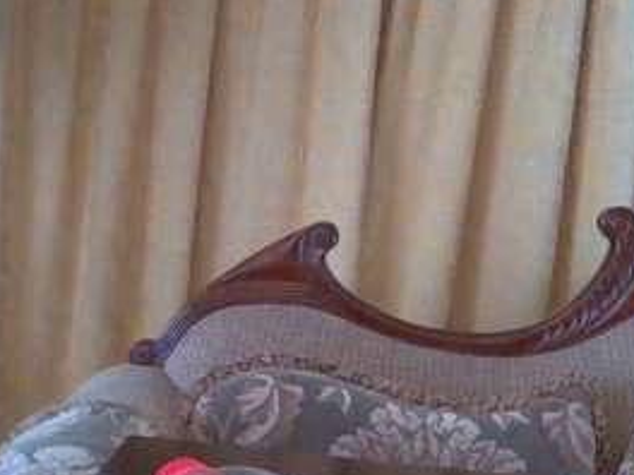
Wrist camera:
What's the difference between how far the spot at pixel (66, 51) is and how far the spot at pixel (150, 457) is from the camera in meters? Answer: 1.70 m
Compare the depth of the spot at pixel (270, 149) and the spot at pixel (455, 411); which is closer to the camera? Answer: The spot at pixel (455, 411)
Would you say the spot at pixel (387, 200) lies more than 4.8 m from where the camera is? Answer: Nope
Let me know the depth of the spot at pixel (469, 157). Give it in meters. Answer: 2.30 m
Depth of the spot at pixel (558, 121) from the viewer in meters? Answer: 2.28 m
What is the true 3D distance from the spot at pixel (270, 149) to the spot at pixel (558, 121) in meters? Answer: 0.69 m
